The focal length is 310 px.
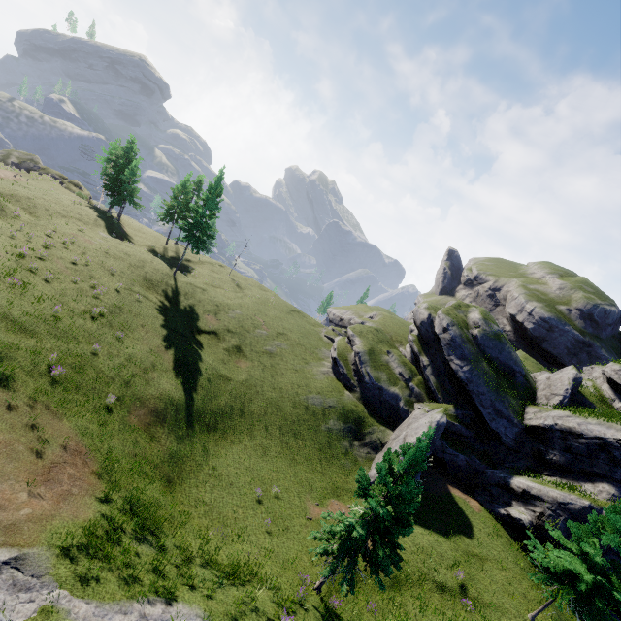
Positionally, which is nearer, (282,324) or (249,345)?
(249,345)

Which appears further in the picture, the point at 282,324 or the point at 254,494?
the point at 282,324

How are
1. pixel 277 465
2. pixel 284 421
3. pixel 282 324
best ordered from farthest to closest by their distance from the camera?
1. pixel 282 324
2. pixel 284 421
3. pixel 277 465

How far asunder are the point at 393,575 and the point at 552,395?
22.2 metres

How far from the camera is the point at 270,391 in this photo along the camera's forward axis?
3256 centimetres

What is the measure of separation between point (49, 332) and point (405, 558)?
27621mm

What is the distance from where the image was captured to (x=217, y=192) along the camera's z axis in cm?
3888

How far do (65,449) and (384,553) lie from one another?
51.3 ft

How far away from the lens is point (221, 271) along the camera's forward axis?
58438 mm

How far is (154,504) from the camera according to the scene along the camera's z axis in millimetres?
16250

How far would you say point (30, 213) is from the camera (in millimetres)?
34531

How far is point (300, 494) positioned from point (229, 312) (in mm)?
24742

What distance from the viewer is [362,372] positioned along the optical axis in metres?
36.7

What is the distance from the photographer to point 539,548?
17.9m

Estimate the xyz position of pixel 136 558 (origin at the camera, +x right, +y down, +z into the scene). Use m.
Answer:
(-6.85, 9.75, 12.21)

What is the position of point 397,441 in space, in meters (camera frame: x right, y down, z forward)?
(8.18, 12.29, 29.23)

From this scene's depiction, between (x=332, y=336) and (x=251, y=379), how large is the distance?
20.6 m

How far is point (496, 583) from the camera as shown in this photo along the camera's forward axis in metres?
20.2

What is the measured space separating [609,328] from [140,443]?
66.2m

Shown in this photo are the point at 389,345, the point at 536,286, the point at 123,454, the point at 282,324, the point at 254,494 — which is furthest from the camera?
the point at 536,286

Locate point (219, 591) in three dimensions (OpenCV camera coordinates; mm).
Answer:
(-3785, 11719, 12953)

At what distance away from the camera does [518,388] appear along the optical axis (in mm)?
31094
